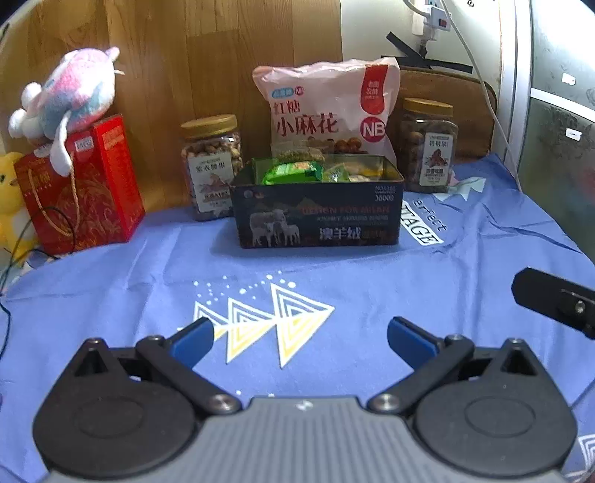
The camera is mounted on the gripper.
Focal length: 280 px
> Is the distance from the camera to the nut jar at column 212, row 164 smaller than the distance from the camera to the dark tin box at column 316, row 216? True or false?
false
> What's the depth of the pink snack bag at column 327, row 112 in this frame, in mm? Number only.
379
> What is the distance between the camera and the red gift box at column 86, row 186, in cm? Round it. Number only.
31
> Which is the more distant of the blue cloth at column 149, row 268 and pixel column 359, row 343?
blue cloth at column 149, row 268
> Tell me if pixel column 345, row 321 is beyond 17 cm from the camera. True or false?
true
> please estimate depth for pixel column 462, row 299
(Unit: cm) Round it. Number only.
24
